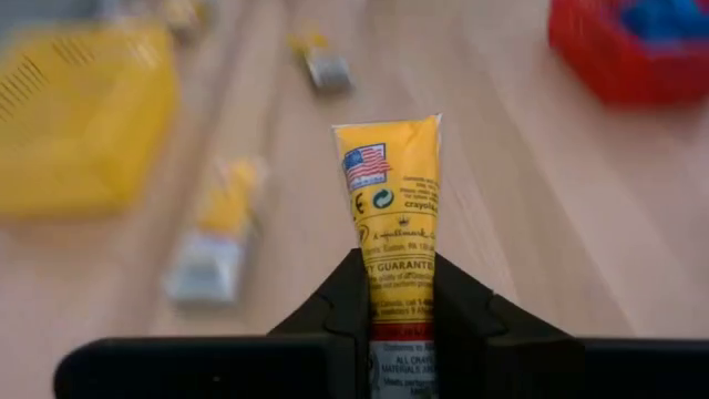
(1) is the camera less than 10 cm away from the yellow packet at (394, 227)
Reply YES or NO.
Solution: YES
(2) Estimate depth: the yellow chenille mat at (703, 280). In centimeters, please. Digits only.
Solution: not in frame
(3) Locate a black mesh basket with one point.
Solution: no black mesh basket in this image
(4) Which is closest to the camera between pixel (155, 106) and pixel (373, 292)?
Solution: pixel (373, 292)
